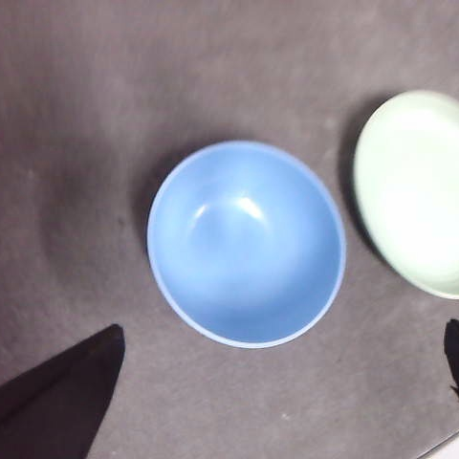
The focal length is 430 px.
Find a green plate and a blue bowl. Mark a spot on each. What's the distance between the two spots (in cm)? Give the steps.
Green plate: at (440, 193), depth ≈ 43.3 cm
Blue bowl: at (245, 244), depth ≈ 33.2 cm
Difference across the image ≈ 19.0 cm
Depth difference = 43.3 − 33.2 = 10.1 cm
Straight-line distance = √(difference across the image² + depth difference²) = √(19.0² + 10.1²) = 21.5 cm
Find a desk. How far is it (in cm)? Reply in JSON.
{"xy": [87, 115], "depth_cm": 30.9}
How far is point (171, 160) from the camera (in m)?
0.330
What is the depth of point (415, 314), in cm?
39.5
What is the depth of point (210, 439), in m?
0.298
